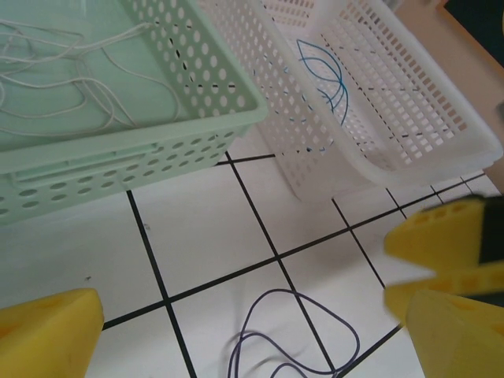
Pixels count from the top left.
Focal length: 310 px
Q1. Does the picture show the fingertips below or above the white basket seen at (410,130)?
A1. below

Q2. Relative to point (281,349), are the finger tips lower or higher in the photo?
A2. higher

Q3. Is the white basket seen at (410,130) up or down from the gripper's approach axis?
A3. down

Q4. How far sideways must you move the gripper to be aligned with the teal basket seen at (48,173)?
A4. left by 10.4 centimeters

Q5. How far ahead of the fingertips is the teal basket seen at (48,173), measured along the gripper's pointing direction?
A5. approx. 7.4 centimeters

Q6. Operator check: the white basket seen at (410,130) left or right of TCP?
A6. right

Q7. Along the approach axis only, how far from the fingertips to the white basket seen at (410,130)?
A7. approx. 33.4 centimeters

